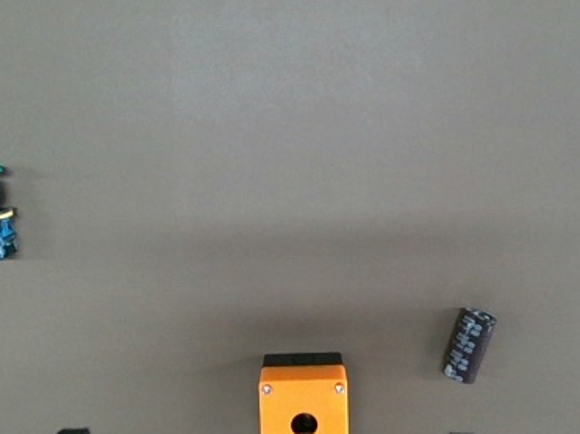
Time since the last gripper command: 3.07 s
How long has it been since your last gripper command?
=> 3.07 s
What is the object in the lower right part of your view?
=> It is a small dark cylinder with pale markings, which looks like a capacitor.
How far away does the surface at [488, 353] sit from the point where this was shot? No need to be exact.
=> around 545 mm
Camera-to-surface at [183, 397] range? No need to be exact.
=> around 556 mm
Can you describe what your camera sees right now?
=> I see a mostly bare, plain grey-brown surface. An orange box-like object with a black top edge and a dark round hole is at the bottom, and a dark cylinder with pale markings lies at the lower right. Part of a small blue item shows at the left edge, and bits of dark objects peek in along the bottom.
